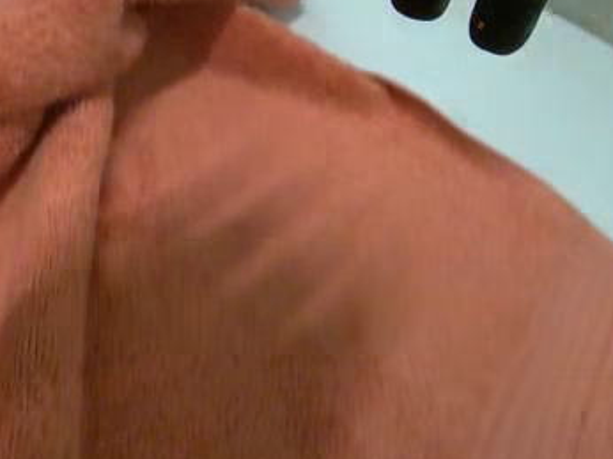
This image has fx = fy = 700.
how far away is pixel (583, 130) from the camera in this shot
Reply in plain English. It's roughly 560 mm from the lens.
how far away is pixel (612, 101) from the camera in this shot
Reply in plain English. It's roughly 607 mm from the lens.
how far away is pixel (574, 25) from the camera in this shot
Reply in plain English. It's roughly 691 mm from the lens.
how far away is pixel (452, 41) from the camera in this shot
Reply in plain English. It's roughly 566 mm from the lens.
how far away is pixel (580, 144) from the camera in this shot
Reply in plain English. It's roughly 545 mm from the lens.
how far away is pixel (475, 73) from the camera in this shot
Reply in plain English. It's roughly 551 mm from the lens.
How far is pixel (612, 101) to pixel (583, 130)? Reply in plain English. Roughly 68 mm.
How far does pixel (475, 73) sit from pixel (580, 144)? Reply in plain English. My estimate is 92 mm.
